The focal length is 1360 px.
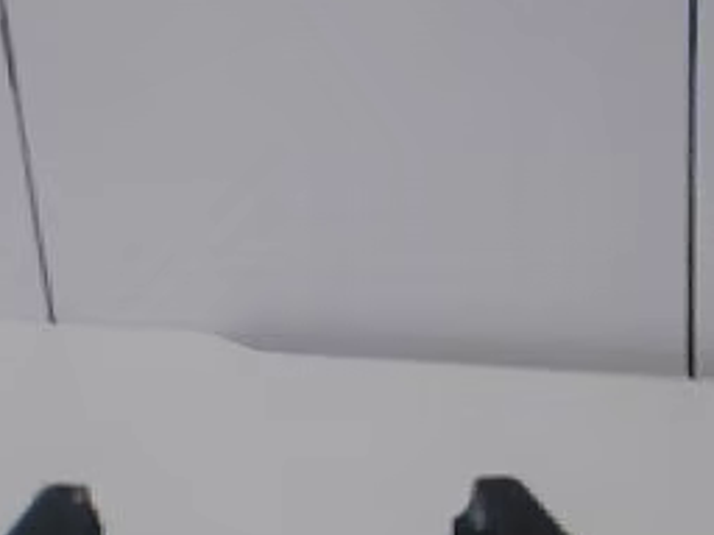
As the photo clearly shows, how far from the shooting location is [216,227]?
807 mm

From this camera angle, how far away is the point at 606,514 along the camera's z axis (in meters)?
0.615

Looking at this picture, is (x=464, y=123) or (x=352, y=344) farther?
(x=352, y=344)

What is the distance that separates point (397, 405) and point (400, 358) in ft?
0.224

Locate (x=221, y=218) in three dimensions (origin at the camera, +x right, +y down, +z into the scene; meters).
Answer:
(-0.080, -0.029, 0.803)

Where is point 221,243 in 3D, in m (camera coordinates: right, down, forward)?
(-0.081, -0.014, 0.811)

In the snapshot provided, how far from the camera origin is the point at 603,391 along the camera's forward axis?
728 mm

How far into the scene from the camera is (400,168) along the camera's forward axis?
755mm

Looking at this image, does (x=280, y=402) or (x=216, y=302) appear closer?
(x=280, y=402)

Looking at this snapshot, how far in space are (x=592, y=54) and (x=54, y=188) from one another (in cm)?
33.9

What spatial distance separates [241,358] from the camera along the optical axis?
0.817 m

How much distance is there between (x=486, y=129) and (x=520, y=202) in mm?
44

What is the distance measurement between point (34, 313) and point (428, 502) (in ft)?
1.152

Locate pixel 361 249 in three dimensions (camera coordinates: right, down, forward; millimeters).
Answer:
(2, -10, 782)

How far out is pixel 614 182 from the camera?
72.0 centimetres

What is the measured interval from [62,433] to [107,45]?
8.75 inches

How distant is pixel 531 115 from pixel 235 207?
18.5 centimetres

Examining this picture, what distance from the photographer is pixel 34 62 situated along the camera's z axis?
2.623 ft

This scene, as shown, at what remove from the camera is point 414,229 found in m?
0.767

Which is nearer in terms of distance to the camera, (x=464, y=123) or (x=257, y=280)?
(x=464, y=123)

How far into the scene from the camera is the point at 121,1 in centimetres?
76.6
